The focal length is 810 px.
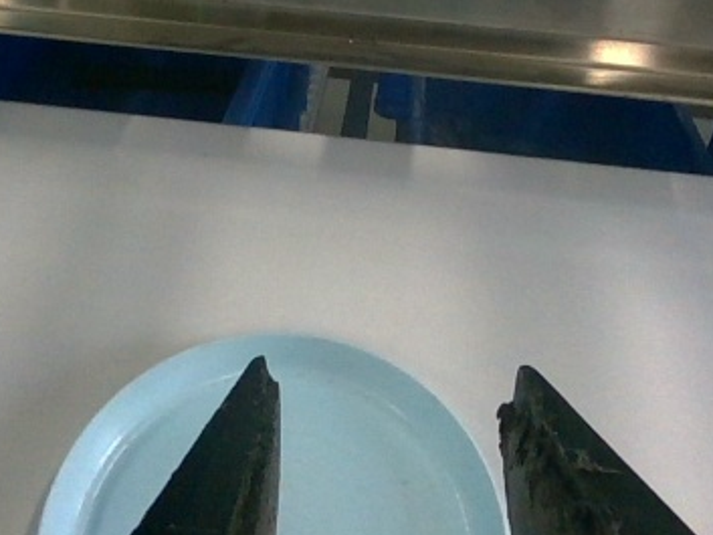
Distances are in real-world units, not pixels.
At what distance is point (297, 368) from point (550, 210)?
0.189 m

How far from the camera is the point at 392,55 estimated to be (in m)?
0.422

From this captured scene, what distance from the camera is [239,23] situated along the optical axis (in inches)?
16.17

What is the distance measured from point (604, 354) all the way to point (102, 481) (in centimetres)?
24.8

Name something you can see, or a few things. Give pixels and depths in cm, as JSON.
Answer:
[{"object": "light blue plate", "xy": [352, 481], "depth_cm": 35.3}]

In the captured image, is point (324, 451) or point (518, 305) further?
point (518, 305)

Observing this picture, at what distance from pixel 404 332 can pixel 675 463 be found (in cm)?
13.7

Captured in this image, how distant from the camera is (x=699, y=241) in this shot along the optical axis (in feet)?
1.551

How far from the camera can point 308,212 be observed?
1.508ft

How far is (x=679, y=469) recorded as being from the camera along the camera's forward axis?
0.376 m

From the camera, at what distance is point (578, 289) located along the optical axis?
440 millimetres

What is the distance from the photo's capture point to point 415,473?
358 millimetres

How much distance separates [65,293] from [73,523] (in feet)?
0.427

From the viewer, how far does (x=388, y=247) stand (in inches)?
17.65

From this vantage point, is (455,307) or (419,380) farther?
(455,307)

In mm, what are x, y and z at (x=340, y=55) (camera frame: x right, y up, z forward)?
(-9, 113, 418)

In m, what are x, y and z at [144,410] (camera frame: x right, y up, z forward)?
(-0.095, -0.064, 0.360)

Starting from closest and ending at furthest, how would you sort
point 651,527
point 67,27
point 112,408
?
point 651,527, point 112,408, point 67,27
